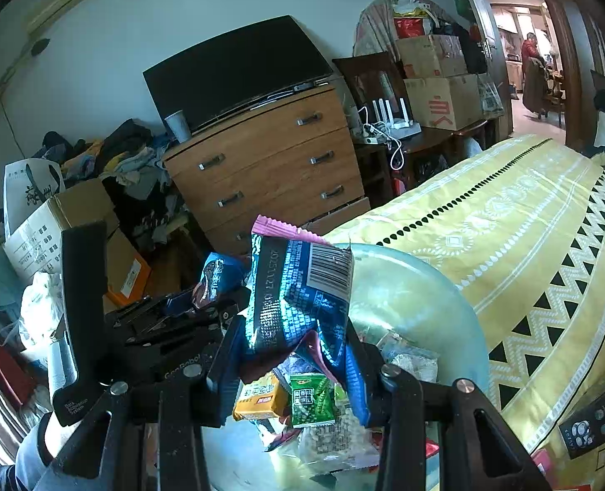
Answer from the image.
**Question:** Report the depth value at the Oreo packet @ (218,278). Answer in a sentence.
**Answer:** From the viewpoint of this photo, the Oreo packet @ (218,278) is 7.4 inches away.

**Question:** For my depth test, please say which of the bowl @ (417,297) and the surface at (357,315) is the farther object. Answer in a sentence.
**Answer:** Between the bowl @ (417,297) and the surface at (357,315), the greater distance from the camera belongs to the surface at (357,315).

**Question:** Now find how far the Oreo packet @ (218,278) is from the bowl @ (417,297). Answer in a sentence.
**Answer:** A string stretched from the bowl @ (417,297) to the Oreo packet @ (218,278) would measure 8.8 inches.

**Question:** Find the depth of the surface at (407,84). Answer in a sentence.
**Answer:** From the look of it, the surface at (407,84) is 47.1 inches from the camera.

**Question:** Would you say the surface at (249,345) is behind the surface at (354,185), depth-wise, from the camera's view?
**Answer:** no

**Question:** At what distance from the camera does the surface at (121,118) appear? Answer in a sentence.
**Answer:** From the viewpoint of this photo, the surface at (121,118) is 35.3 inches away.

